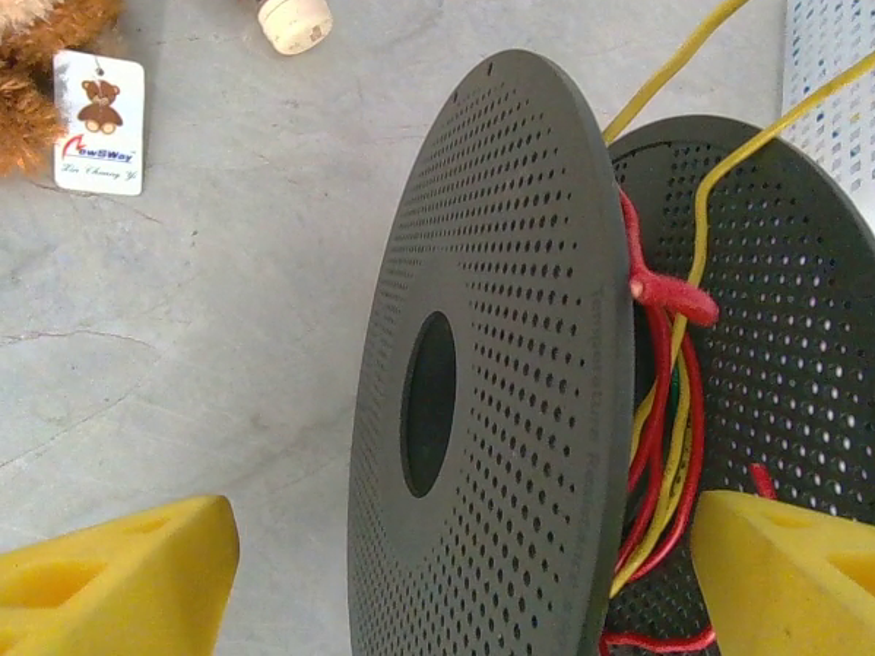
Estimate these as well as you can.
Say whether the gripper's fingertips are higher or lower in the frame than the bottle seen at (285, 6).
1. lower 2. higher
1

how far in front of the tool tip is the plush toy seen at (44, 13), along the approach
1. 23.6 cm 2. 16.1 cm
2

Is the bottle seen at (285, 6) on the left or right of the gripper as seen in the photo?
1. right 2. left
2

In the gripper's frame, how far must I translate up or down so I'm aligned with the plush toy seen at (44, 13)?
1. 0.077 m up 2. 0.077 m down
1

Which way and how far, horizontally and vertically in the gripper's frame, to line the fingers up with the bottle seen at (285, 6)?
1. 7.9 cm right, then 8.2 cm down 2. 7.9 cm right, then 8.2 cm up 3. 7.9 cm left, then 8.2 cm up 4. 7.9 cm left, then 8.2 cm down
3

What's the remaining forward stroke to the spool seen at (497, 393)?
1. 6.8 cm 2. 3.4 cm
2

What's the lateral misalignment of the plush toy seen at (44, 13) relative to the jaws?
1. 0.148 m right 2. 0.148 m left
2

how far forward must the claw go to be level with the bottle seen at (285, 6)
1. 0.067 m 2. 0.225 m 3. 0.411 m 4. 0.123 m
2

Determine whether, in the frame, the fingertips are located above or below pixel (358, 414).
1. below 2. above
1

